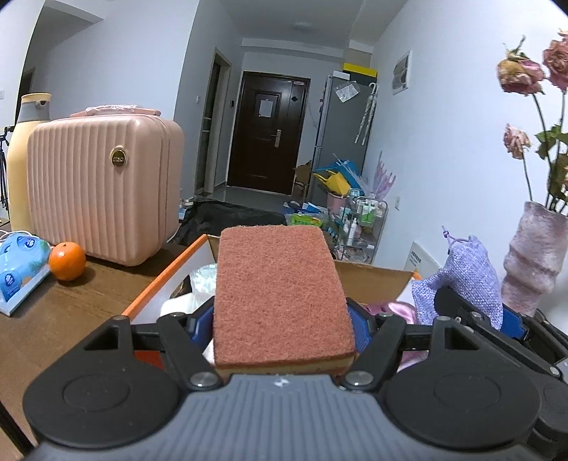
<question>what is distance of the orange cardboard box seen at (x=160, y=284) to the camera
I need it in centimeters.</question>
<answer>24.6 cm</answer>
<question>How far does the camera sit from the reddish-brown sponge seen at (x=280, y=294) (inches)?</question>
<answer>5.2 in</answer>
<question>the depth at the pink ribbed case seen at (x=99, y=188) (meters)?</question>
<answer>0.316 m</answer>
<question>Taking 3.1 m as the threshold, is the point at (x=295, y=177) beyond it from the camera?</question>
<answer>Yes</answer>
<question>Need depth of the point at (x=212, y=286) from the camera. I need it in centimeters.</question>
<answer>22.1 cm</answer>
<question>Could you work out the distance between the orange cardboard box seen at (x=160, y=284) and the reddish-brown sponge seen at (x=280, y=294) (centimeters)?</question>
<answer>16.8 cm</answer>
